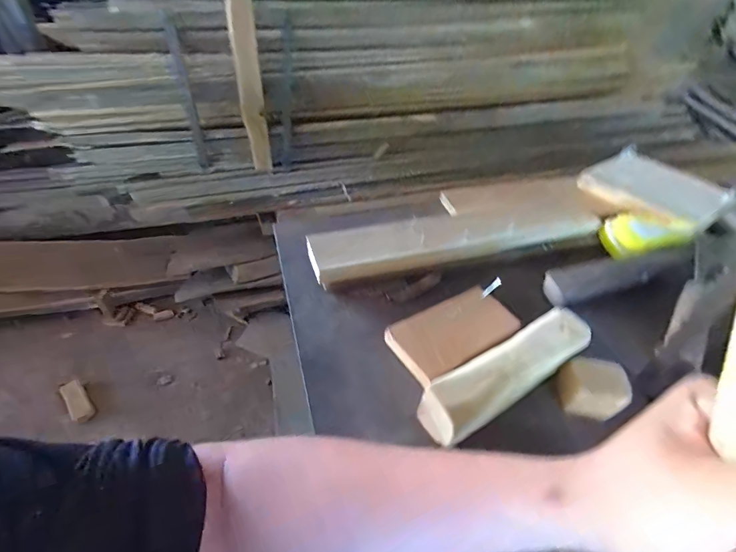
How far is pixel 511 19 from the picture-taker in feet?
4.678

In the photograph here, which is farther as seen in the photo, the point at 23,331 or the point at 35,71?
the point at 23,331

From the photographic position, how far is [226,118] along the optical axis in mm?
1341

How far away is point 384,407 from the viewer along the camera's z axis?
0.361 m

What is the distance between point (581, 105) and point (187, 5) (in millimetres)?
1404

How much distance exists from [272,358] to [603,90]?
5.003 feet

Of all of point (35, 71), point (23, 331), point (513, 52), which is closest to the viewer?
point (35, 71)

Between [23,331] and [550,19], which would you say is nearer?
[23,331]

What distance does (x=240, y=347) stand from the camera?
1.260 meters

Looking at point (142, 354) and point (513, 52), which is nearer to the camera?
point (142, 354)

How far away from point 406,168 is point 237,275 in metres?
0.702

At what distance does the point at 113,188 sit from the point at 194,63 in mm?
567

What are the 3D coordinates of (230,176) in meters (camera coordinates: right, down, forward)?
(-0.489, -0.354, 1.383)

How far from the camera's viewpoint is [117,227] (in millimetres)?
1608

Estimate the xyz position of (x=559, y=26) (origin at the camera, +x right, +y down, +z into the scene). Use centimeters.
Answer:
(71.1, -92.5, 144.6)

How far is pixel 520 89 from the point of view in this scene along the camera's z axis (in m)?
1.501

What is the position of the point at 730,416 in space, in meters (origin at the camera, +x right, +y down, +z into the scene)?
(0.140, 0.054, 0.151)

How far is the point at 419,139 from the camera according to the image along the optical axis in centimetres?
138.8

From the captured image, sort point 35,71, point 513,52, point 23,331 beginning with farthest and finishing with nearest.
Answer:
point 513,52
point 23,331
point 35,71

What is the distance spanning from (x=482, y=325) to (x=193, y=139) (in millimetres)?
1315

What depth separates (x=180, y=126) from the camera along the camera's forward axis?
4.379ft

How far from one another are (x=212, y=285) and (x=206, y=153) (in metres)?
0.494

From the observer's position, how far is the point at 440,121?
1.351 m
